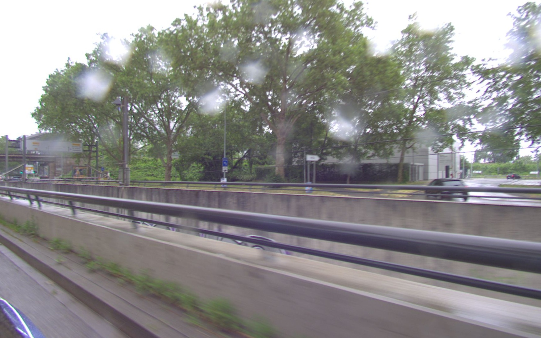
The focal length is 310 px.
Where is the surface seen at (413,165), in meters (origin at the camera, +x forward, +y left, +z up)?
(39.19, -18.10, 0.44)

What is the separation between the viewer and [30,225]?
6.91m

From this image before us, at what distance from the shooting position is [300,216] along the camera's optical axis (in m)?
11.6

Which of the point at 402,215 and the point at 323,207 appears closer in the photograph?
the point at 402,215

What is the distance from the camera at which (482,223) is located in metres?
7.99

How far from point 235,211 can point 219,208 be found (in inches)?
45.0

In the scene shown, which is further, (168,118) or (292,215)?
(168,118)

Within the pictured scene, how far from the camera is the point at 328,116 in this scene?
47.3 metres

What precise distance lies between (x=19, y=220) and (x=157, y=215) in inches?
414

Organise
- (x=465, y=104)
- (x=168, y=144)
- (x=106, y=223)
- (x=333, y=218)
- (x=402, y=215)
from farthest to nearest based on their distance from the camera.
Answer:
(x=168, y=144)
(x=465, y=104)
(x=106, y=223)
(x=333, y=218)
(x=402, y=215)

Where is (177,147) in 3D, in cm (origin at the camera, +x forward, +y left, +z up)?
(4946, 1499, 326)

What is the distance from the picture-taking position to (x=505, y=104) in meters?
29.5

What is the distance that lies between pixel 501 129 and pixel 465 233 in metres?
26.3

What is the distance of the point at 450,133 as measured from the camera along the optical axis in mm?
33105

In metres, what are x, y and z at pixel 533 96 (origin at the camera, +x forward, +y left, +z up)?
(27.42, -23.17, 6.19)

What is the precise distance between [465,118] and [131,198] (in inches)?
1488

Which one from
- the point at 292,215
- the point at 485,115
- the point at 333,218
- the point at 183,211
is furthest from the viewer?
the point at 485,115

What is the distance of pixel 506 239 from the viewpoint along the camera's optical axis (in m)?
7.63

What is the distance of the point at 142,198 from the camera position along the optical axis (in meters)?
19.5

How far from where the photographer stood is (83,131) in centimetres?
6125

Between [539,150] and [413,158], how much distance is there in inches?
684

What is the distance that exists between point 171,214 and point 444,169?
4025cm
